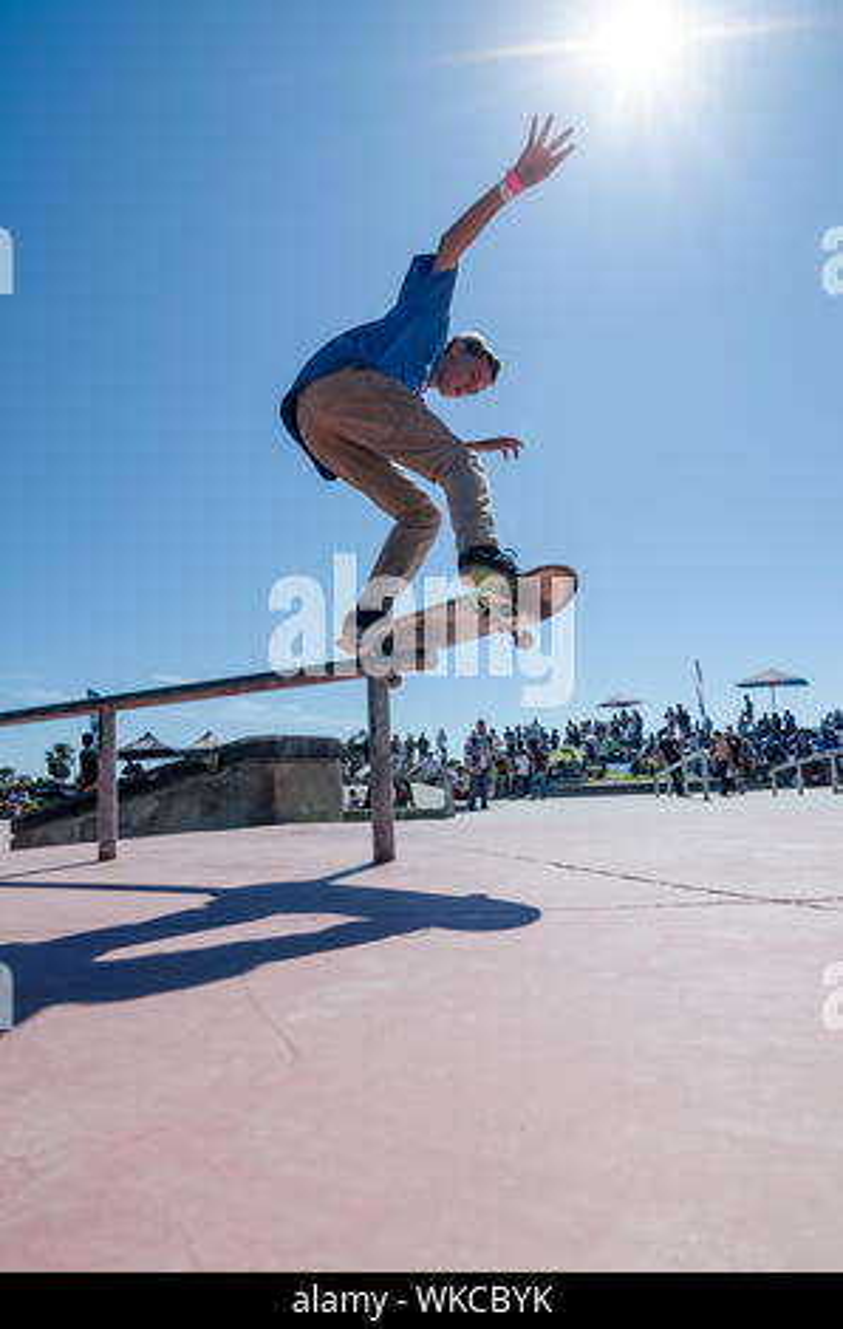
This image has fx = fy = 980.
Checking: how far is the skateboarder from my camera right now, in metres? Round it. 3.0
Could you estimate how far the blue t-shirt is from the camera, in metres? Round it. 3.1
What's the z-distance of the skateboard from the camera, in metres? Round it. 3.1
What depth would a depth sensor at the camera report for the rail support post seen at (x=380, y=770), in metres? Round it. 3.2
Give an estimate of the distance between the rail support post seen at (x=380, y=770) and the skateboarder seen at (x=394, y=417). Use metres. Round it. 1.1
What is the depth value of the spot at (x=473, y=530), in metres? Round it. 2.9
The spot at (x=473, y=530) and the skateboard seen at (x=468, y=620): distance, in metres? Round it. 0.4
